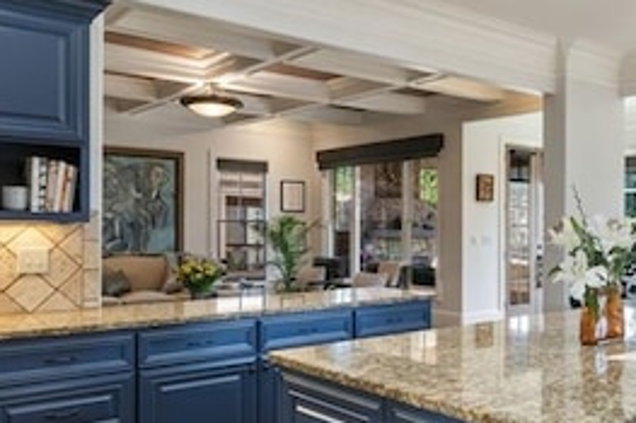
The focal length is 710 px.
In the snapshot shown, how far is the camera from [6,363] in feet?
10.2

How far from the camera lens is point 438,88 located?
6610 mm

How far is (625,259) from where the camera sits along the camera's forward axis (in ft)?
7.28

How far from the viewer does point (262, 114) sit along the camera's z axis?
8575mm

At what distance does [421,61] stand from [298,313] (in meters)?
2.09

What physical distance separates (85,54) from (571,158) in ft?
11.9

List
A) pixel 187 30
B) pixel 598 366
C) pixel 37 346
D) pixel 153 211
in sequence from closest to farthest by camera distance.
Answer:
pixel 598 366
pixel 37 346
pixel 187 30
pixel 153 211

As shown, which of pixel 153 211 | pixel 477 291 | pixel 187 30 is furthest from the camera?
pixel 153 211

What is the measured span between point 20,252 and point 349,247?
6537mm

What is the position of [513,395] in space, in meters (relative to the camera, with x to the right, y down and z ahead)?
(0.46, 0.44, 1.61)

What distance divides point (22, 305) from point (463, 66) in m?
3.14

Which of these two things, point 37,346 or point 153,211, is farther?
point 153,211

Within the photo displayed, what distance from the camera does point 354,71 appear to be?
5.92m

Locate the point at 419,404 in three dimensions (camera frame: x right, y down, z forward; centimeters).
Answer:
(24, 45, 163)

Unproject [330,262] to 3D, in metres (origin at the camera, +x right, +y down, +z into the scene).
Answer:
(0.23, 0.70, 9.81)

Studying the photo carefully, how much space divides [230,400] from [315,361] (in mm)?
1578

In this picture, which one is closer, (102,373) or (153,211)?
(102,373)

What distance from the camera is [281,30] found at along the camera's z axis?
170 inches

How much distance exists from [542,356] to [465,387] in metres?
0.51

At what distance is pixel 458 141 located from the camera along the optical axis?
799 cm

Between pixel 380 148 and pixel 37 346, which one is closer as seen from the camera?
pixel 37 346

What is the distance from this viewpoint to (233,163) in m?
10.0

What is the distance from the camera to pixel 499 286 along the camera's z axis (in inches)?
327
